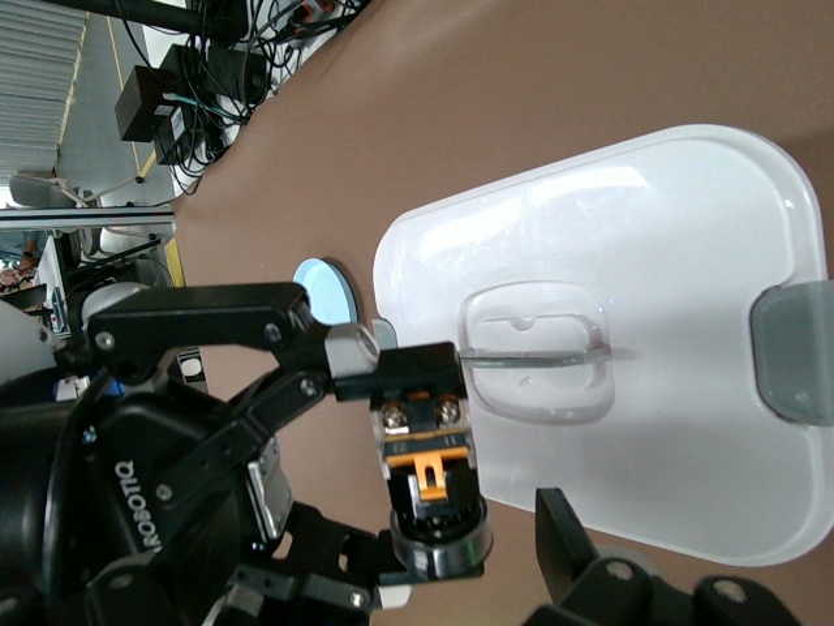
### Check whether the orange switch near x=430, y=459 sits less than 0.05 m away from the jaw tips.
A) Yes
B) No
A

